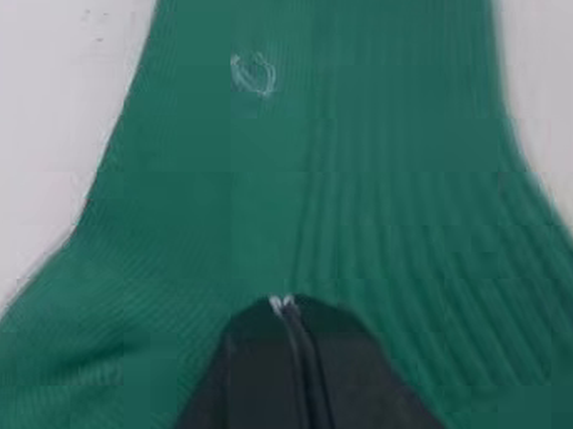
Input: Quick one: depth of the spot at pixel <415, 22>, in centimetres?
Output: Approximately 15.6 cm
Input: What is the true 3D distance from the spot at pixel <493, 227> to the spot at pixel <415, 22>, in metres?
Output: Approximately 0.060 m
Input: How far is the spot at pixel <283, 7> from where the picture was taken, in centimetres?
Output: Approximately 15.0 cm
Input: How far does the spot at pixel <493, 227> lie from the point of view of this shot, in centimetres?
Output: Approximately 11.9 cm
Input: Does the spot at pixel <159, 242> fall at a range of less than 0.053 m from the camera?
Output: No
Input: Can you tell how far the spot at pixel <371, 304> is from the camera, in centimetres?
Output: Approximately 10.8 cm
